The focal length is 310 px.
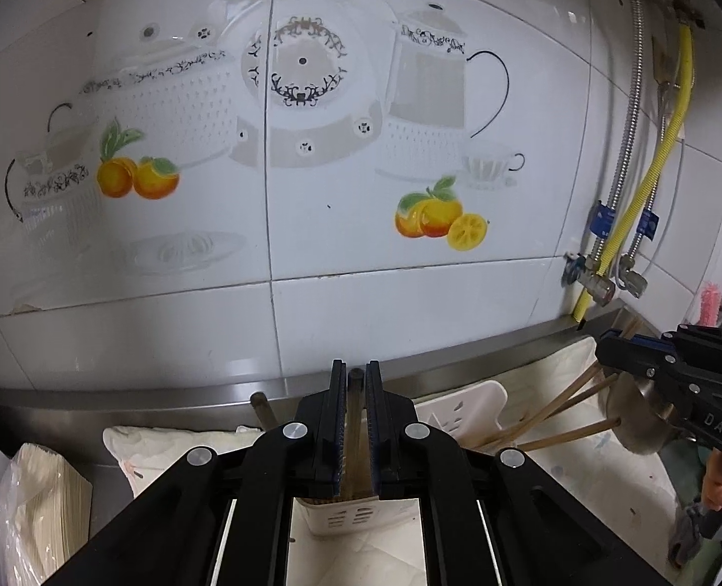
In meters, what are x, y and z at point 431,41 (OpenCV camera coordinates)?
(0.053, -0.185, 0.168)

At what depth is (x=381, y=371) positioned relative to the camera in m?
0.32

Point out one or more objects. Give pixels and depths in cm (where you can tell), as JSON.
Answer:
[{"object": "white holder", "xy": [352, 518], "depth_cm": 20.4}, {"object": "yellow hose", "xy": [653, 169]}, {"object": "white tiled wall", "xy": [301, 279], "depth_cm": 24.6}]

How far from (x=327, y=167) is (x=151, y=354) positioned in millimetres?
225

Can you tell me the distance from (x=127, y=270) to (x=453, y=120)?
11.05 inches

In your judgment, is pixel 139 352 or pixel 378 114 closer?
pixel 378 114

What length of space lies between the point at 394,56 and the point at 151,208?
0.20 meters

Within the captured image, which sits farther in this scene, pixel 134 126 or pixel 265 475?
pixel 134 126

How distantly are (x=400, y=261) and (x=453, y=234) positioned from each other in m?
0.06

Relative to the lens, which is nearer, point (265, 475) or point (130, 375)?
point (265, 475)

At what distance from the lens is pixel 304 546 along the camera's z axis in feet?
0.76

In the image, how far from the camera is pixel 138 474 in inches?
9.17

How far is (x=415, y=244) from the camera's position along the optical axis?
262 mm

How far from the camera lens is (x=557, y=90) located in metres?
0.21

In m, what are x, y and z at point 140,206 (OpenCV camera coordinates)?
(-0.153, -0.060, 0.170)

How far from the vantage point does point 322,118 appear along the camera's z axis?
0.601 ft

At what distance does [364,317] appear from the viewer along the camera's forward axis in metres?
0.29

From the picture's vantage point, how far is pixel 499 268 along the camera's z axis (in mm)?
313
